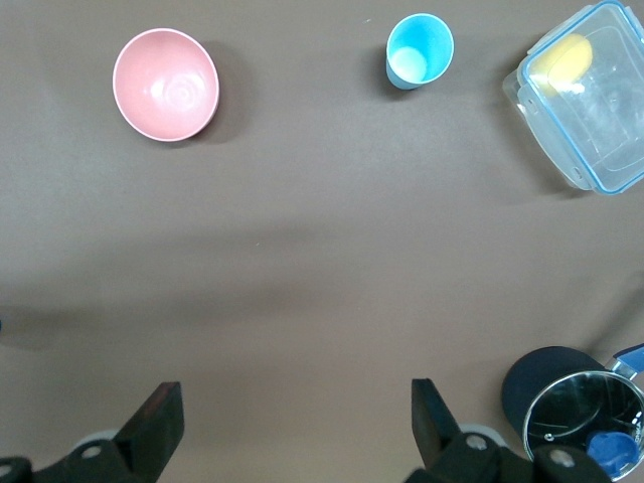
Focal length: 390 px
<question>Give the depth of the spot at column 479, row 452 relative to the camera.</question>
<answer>9.9 centimetres</answer>
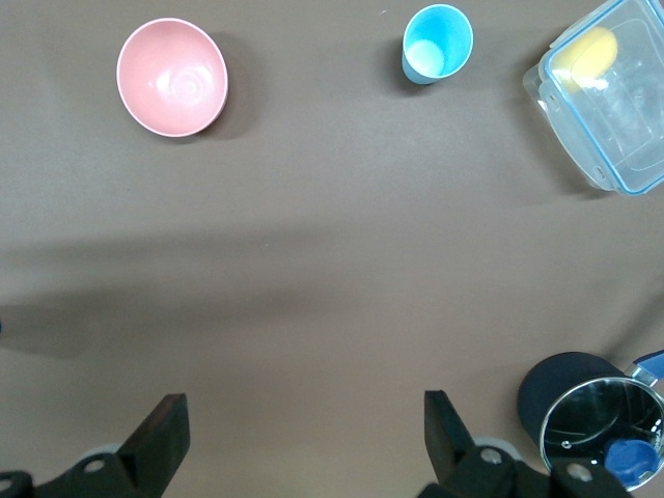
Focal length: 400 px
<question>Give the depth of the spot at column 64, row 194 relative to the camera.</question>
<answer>55.8 centimetres</answer>
